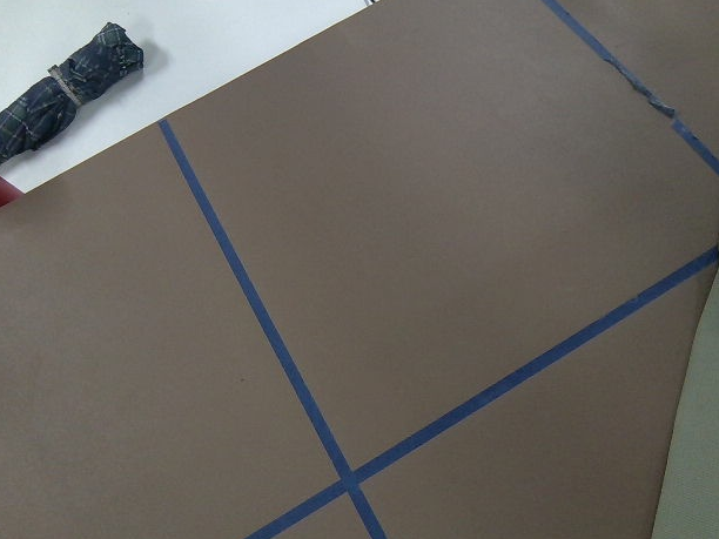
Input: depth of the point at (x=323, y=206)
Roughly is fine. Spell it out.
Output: five hundred millimetres
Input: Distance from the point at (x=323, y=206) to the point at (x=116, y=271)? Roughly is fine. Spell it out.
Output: one hundred ninety-nine millimetres
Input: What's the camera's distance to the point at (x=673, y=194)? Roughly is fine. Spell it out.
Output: four hundred sixty-one millimetres
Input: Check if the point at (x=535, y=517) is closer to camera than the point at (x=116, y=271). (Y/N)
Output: Y
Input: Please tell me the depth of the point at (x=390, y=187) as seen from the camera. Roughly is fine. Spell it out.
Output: four hundred ninety-eight millimetres
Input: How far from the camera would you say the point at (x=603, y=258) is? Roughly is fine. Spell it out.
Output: four hundred forty-nine millimetres
